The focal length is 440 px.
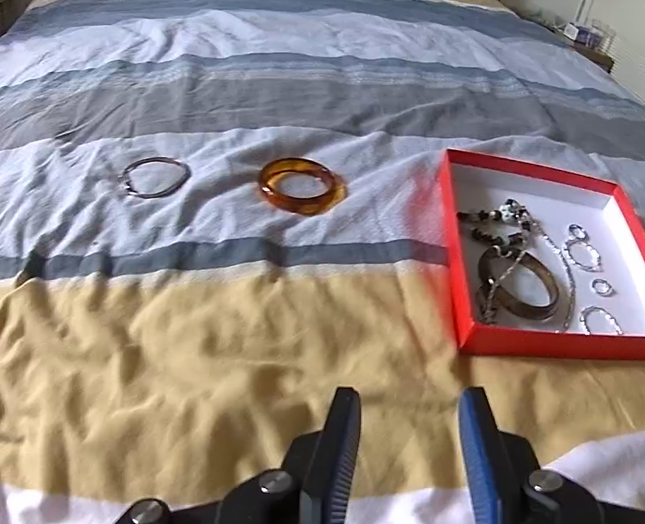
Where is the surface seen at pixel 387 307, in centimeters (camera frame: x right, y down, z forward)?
(4.5, 3.2, 30.3)

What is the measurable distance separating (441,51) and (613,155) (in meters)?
0.386

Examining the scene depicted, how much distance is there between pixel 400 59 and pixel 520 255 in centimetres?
46.6

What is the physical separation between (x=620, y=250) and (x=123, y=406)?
18.07 inches

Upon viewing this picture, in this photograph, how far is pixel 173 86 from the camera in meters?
0.536

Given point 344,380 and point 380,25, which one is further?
point 380,25

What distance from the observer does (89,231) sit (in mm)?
340

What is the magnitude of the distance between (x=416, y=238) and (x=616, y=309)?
195 millimetres

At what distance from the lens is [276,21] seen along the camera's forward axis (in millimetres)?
795

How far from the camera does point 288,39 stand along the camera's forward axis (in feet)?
2.310

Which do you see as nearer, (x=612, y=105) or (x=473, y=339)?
(x=473, y=339)

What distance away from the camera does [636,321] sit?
31.0cm

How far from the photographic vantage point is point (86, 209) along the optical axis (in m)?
0.357

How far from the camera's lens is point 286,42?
69.1cm

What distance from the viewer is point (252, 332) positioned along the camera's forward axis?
0.915ft

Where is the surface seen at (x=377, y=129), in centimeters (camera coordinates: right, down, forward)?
(5.9, -15.3, 48.0)

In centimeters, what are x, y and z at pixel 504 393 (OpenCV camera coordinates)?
(11.7, 8.7, 25.8)

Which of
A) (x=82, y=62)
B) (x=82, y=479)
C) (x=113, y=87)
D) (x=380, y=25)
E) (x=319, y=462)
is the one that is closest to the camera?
(x=319, y=462)

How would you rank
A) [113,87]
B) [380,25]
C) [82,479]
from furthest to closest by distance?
[380,25] > [113,87] > [82,479]

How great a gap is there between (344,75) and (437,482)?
0.550m

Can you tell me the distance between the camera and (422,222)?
1.216ft

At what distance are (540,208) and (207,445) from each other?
373 mm

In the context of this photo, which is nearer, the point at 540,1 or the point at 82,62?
the point at 82,62
